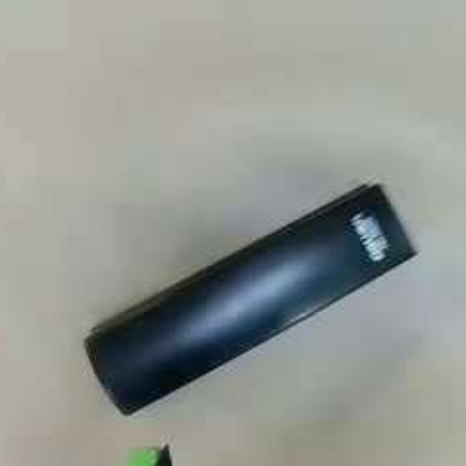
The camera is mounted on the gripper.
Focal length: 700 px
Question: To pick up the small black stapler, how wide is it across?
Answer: 2.9 centimeters

